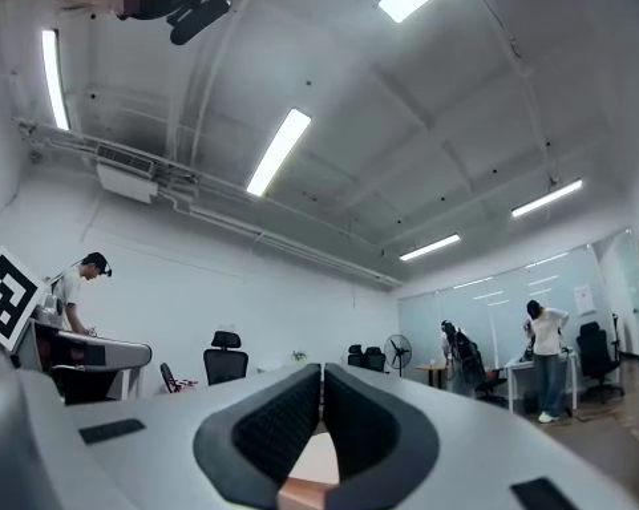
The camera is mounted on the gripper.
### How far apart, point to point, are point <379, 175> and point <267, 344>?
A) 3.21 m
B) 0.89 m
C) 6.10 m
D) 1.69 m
A) 3.21 m

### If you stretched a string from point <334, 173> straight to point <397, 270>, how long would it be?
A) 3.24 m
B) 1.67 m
A) 3.24 m

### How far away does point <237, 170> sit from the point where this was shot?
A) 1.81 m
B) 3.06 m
B) 3.06 m

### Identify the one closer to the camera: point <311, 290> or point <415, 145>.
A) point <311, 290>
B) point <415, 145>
B) point <415, 145>

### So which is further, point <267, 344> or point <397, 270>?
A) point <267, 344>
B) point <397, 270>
B) point <397, 270>

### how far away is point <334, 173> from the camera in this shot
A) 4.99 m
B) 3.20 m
B) 3.20 m

